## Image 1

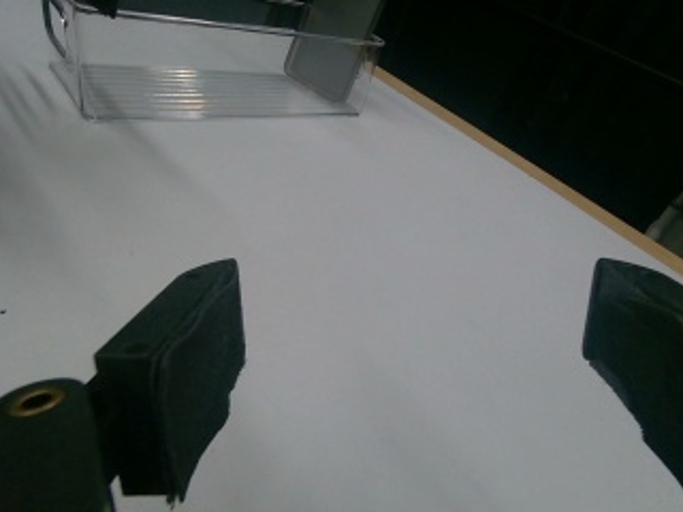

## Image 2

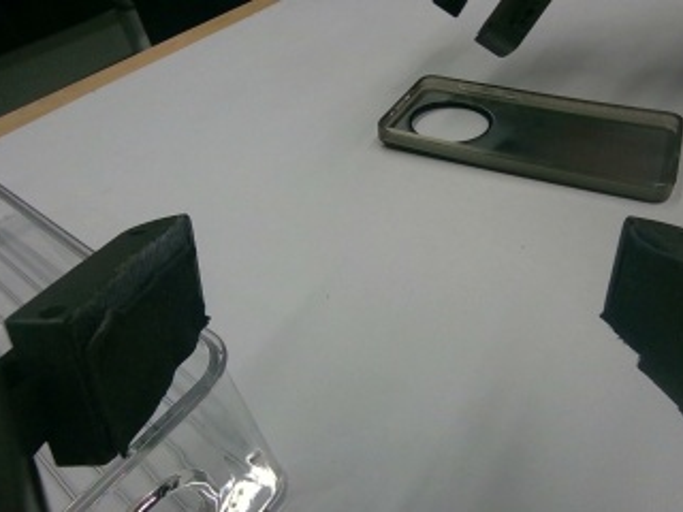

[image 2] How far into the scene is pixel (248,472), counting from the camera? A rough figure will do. It's about 153 mm away.
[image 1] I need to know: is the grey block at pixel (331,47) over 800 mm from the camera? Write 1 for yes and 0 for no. 0
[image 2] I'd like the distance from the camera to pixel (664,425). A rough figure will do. Roughly 146 mm from the viewpoint.
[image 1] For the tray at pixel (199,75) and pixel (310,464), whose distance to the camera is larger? That's the tray at pixel (199,75).
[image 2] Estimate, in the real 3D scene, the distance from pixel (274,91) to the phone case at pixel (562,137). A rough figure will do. About 223 mm apart.
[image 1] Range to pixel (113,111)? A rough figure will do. I'd say 334 mm.
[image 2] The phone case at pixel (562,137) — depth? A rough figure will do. Roughly 273 mm.
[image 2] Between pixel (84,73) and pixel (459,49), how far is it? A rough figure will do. I'd say 1677 mm.
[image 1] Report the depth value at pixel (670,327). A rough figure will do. Pixel (670,327) sits about 68 mm away.
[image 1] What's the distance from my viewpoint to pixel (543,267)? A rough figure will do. Roughly 336 mm.
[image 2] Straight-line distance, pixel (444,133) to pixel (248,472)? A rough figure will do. 230 mm
